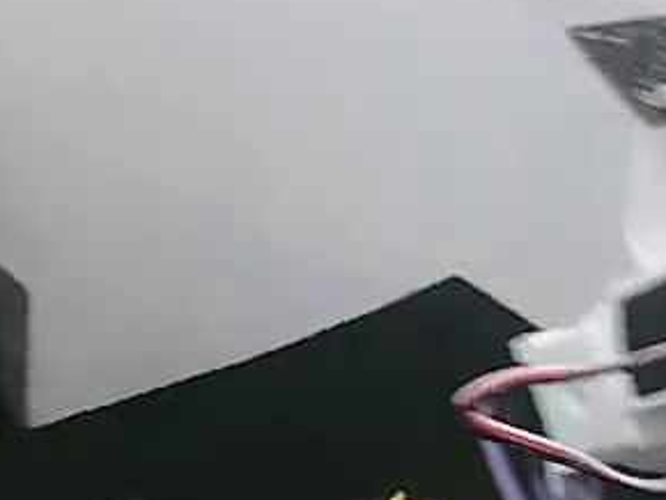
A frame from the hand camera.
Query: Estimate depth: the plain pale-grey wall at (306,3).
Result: Roughly 0.778 m from the viewpoint.
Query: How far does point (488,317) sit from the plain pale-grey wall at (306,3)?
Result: Straight line: 0.270 m.
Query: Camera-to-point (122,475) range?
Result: I'd say 0.515 m.
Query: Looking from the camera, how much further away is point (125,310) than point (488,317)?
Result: Point (125,310) sits 0.407 m further back.
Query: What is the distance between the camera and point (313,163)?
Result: About 0.827 m from the camera.
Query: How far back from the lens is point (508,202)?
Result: 0.711 m or so.
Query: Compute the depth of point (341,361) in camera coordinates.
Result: 0.627 m.
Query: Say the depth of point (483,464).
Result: It's 0.573 m away.
